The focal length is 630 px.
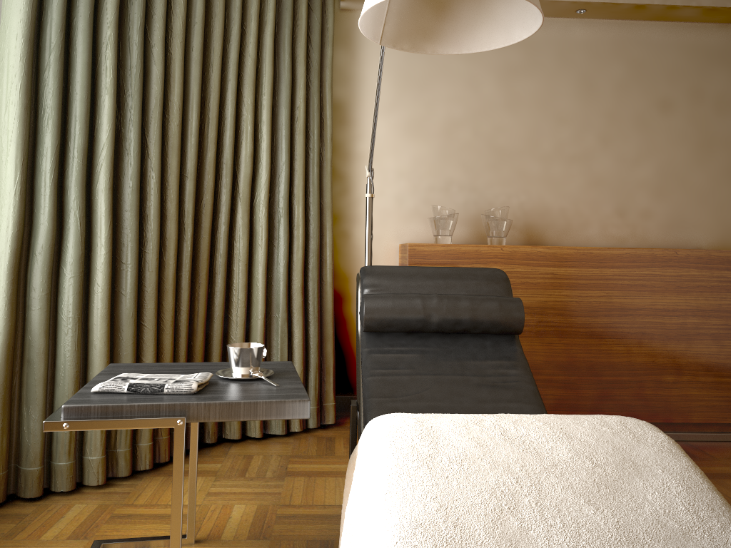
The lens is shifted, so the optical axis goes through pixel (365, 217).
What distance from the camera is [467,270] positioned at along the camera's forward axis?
242cm

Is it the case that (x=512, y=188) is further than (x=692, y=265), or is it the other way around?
(x=512, y=188)

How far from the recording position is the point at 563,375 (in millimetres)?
2928

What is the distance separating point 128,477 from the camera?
2330mm

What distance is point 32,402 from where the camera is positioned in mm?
2113

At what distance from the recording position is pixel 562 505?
3.36 ft

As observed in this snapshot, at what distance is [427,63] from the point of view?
3.43 meters

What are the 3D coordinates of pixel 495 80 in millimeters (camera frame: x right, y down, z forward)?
(712, -745, 3445)

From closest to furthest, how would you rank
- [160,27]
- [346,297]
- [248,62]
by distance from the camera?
1. [160,27]
2. [248,62]
3. [346,297]

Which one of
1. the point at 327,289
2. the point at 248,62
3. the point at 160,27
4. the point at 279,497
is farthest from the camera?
the point at 327,289

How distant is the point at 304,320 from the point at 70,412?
1.70 meters

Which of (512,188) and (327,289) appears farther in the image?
(512,188)

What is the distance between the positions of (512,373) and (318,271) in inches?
48.5

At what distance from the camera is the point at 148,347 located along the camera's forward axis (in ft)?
7.83

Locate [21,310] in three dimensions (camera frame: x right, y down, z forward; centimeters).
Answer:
(-117, 32, 215)

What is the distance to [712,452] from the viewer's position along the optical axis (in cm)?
279

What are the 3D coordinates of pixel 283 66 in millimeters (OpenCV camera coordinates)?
(-388, -713, 2969)

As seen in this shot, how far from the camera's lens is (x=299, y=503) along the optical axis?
6.96ft

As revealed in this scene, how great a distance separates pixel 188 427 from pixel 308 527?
882mm

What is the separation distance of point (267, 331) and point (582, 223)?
70.1 inches

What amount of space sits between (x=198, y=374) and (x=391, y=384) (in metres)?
0.69

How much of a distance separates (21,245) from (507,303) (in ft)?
5.43

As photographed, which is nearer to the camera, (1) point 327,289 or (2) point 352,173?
(1) point 327,289
